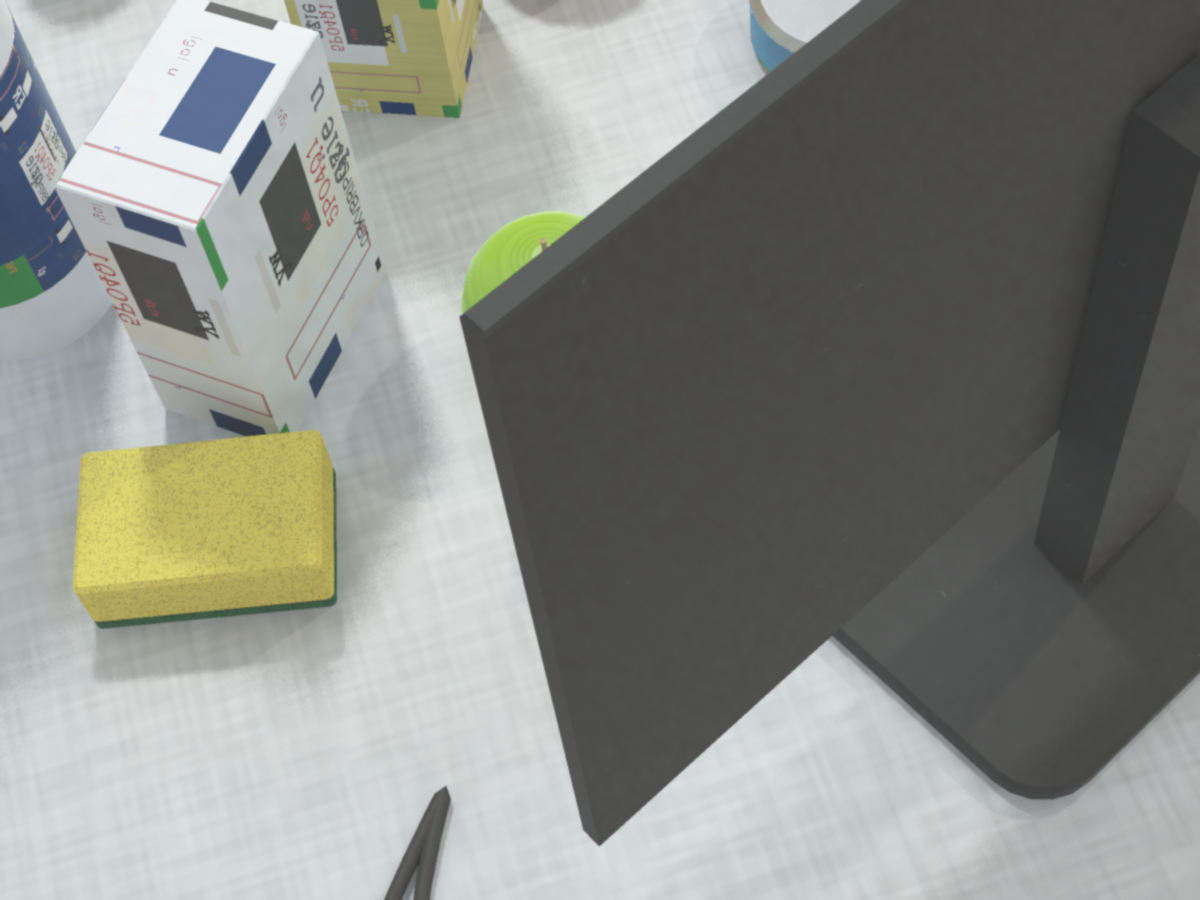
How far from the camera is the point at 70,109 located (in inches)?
38.99

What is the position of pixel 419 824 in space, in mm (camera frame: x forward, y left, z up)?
(794, 69, -142)

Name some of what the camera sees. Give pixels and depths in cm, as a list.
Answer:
- box (228,217): 76.9 cm

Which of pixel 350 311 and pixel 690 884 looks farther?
pixel 350 311

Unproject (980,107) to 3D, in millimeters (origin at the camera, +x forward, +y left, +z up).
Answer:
(522, -95, 86)

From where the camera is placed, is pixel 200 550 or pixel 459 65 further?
pixel 459 65

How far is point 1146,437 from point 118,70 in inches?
20.77

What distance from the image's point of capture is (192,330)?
2.698ft

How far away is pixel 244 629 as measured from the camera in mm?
847

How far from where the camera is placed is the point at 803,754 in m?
0.802

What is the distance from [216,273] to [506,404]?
35.3cm

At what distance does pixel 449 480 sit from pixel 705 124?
445 millimetres

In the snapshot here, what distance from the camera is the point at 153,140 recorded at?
77.1cm

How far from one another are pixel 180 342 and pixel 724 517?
0.333m

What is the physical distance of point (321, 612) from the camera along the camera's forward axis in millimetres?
848

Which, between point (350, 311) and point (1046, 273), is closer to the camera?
point (1046, 273)

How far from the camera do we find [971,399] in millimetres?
664

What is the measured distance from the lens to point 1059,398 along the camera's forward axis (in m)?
0.731
